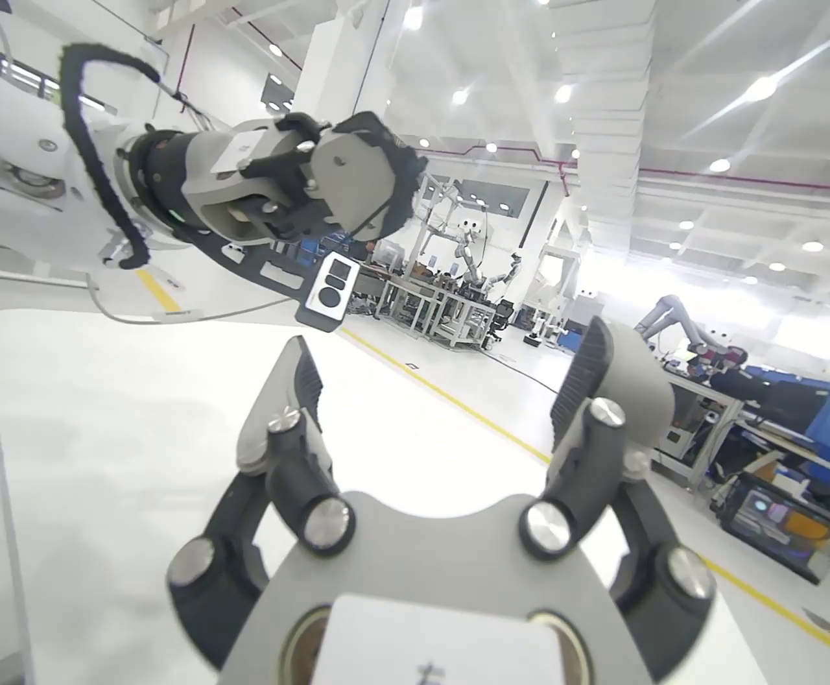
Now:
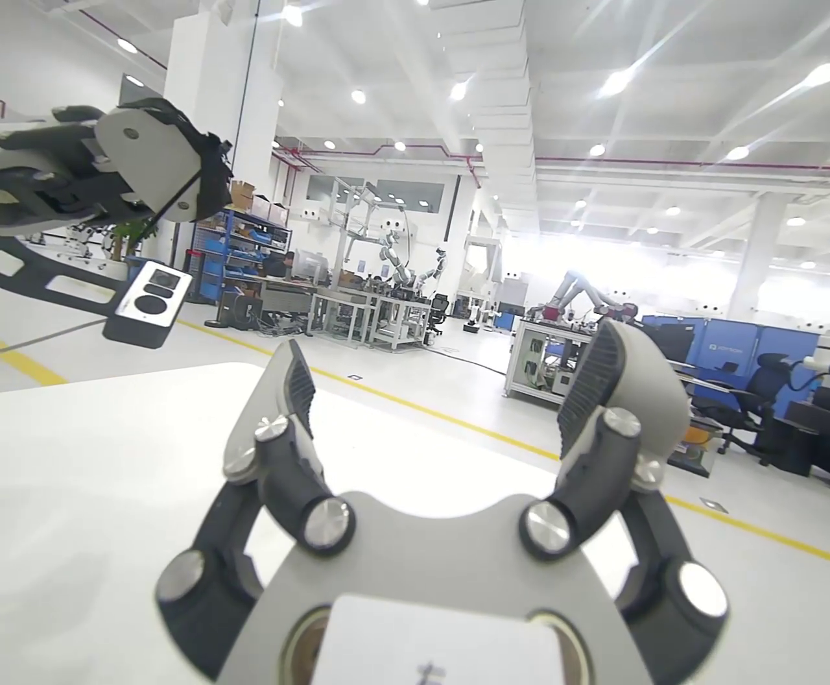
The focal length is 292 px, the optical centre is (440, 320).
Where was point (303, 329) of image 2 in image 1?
[372, 311]
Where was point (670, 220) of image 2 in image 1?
[805, 257]
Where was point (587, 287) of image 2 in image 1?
[684, 320]
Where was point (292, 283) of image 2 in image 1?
[370, 267]
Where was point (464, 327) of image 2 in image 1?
[525, 338]
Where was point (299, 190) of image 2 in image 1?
hidden
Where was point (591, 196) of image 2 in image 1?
[701, 217]
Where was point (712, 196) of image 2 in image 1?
out of view
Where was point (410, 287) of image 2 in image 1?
[478, 288]
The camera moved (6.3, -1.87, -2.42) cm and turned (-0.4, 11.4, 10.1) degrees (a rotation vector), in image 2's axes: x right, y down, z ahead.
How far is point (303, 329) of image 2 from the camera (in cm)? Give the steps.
Match in image 1: (372, 311)
Lens distortion: small
Without the rotation = (372, 311) rotated by (0.4, -11.4, -10.1) degrees = (306, 327)
Shift in x = 306 − 303 = 3 px, too small to triangulate
Estimated depth ≈ 404.6 cm
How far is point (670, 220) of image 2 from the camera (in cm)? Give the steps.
Match in image 1: (805, 257)
Lens distortion: small
Without the rotation = (805, 257) rotated by (0.4, -11.4, -10.1) degrees = (672, 219)
Shift in x = 672 − 670 = 2 px, too small to triangulate
Estimated depth ≈ 626.0 cm
